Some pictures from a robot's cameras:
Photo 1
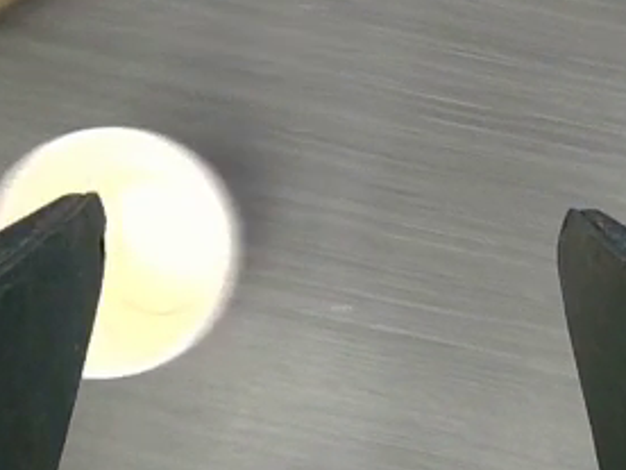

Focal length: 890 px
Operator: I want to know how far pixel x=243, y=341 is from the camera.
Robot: 44.8 cm
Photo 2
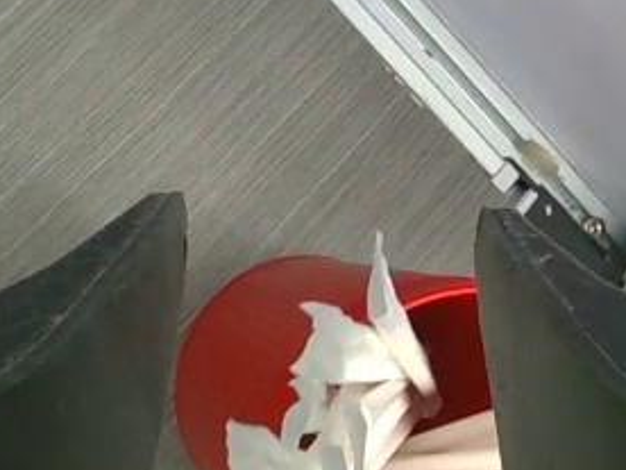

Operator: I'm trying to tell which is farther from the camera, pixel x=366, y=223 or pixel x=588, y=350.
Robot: Pixel x=366, y=223
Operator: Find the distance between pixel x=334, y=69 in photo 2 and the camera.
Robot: 38.0 cm
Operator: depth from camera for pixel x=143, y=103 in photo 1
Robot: 45.0 cm
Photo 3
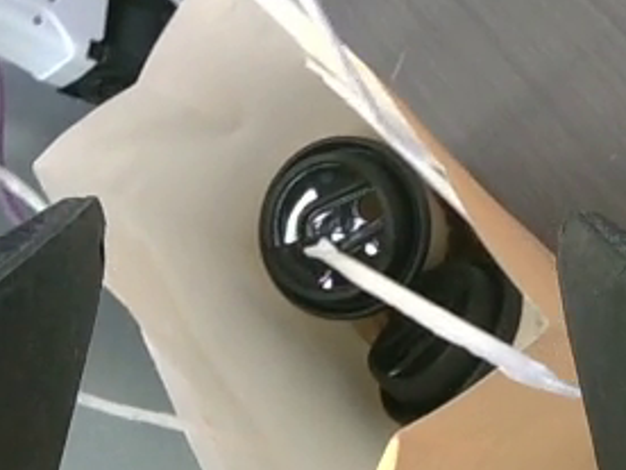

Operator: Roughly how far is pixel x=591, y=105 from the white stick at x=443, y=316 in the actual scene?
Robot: 31.4 cm
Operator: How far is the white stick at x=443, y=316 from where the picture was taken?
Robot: 27.0 cm
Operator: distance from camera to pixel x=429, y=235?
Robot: 42.3 cm
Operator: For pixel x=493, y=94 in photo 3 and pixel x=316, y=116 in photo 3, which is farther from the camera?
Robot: Pixel x=493, y=94 in photo 3
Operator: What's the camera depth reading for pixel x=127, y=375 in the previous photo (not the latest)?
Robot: 11.5 cm
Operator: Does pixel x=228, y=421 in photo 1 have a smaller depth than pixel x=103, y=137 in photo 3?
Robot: No
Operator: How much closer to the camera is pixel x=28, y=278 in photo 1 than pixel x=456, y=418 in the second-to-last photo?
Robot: 17.4 cm
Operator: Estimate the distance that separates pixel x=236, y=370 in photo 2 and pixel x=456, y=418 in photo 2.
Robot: 7.2 cm
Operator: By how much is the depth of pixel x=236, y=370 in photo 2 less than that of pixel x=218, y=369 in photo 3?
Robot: 5.5 cm
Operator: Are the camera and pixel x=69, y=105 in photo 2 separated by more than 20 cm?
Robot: Yes
